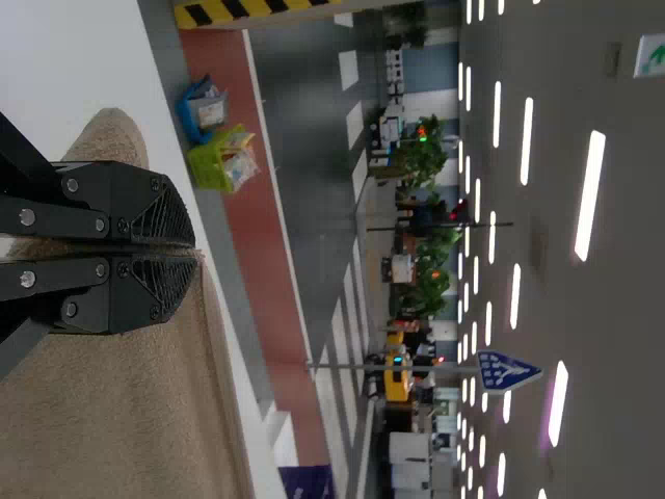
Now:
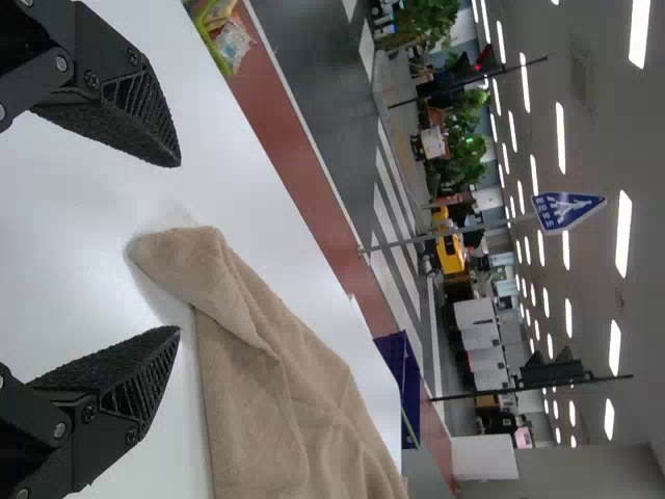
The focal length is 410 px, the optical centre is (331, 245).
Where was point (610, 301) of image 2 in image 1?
[540, 469]
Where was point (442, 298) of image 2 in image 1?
[380, 424]
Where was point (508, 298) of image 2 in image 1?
[447, 436]
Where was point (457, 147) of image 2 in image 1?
[423, 277]
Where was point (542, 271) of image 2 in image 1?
[482, 418]
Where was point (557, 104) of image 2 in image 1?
[516, 265]
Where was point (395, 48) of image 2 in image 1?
[385, 178]
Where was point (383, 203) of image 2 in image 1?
[342, 318]
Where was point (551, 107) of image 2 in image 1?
[510, 267]
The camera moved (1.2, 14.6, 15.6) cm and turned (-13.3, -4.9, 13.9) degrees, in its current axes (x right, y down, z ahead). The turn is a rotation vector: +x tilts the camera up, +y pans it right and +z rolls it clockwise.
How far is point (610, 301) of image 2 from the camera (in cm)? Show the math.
In image 1: (540, 469)
Lens distortion: small
With the camera's turn undone = (540, 469) rotated by (13.3, 4.9, -13.9) degrees = (603, 309)
Shift in y = 309 - 301 = 8 px, too small to triangulate
Depth by eye ≈ 569.1 cm
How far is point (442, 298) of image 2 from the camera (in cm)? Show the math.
In image 1: (380, 424)
Lens distortion: small
With the camera's turn undone = (380, 424) rotated by (13.3, 4.9, -13.9) degrees = (440, 302)
Shift in y = 302 - 298 = 4 px, too small to triangulate
Depth by eye ≈ 893.9 cm
